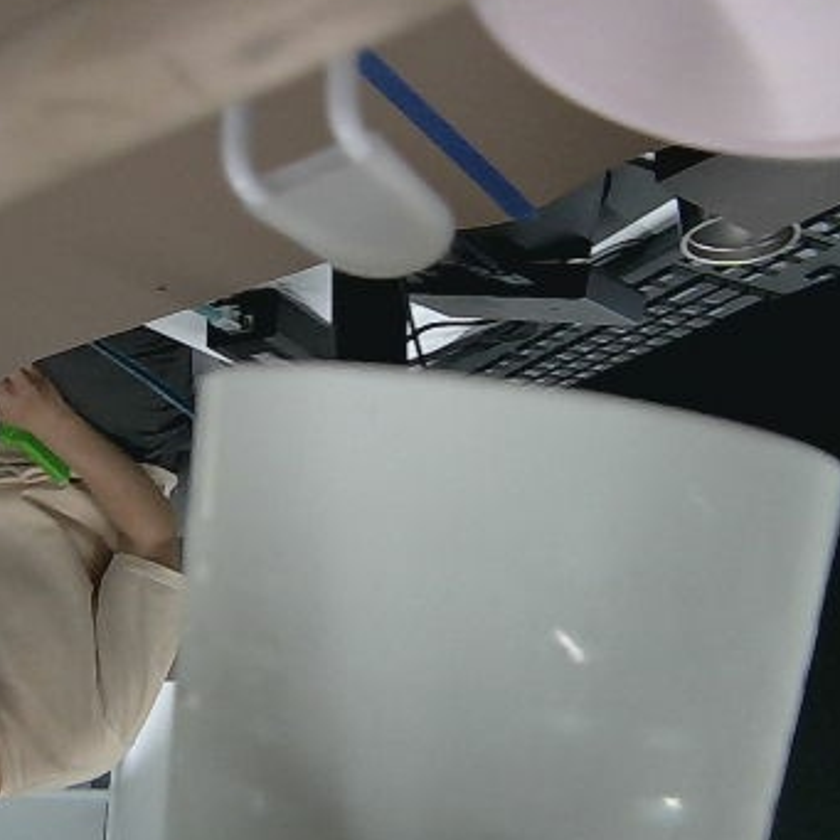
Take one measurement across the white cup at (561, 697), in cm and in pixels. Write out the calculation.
Physical size ≈ 6.7 cm
Endpoints: (180, 669), (795, 715)
Apparent size = √((795 − 180)² + (715 − 669)²) = 617 px
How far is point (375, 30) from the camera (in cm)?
8.2
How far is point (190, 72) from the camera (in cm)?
8.7
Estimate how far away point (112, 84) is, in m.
0.09
